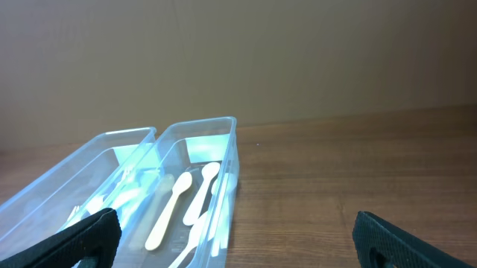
I need the distance between the fingertips and the larger spoon at <211, 168>. Measure in cm. Answer: 37.5
